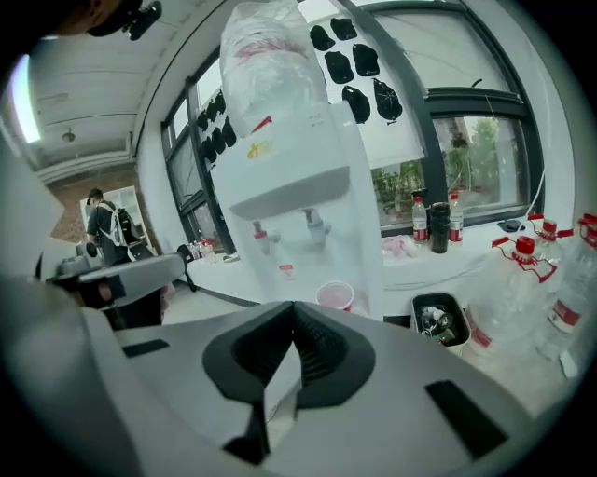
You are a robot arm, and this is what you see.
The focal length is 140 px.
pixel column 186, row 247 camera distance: 60.8in
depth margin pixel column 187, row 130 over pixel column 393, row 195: 14.4in
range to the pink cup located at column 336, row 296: 11.5in
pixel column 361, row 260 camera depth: 9.6in
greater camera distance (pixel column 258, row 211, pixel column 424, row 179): pixel column 424, row 179
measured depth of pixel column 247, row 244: 12.2in
